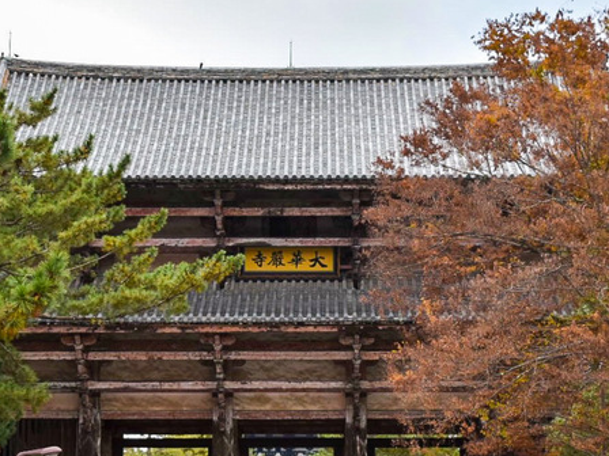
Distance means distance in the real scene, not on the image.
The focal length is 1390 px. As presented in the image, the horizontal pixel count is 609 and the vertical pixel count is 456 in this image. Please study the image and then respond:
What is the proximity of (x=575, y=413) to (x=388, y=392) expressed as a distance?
953 cm

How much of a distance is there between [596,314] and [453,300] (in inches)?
116

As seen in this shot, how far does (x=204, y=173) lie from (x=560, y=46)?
1219cm

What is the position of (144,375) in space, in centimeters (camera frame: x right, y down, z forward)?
(-359, 332, 3106)

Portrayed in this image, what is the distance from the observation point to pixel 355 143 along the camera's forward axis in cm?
3445

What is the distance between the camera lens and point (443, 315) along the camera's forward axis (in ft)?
80.3

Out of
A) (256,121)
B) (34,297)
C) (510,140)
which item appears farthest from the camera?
(256,121)

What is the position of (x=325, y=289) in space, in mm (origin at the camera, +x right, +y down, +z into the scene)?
(479, 1406, 31471)

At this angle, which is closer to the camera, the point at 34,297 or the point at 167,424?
the point at 34,297

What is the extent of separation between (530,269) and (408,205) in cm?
322

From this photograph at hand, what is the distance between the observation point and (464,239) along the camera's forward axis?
2225cm

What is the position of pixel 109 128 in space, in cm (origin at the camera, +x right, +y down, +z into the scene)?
(-496, -254, 3532)

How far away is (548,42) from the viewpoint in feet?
73.8

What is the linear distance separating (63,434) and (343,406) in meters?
6.34

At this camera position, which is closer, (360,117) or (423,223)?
(423,223)

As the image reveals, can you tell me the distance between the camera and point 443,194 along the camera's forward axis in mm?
22979

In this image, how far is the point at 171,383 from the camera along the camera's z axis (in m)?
30.9

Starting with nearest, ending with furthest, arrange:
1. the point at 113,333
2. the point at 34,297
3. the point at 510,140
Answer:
1. the point at 34,297
2. the point at 510,140
3. the point at 113,333

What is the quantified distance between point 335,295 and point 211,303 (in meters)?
2.79

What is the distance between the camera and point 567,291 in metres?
21.0

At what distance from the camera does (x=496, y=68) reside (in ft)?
77.3

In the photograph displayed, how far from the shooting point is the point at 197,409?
102 feet

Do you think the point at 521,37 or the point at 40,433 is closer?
the point at 521,37
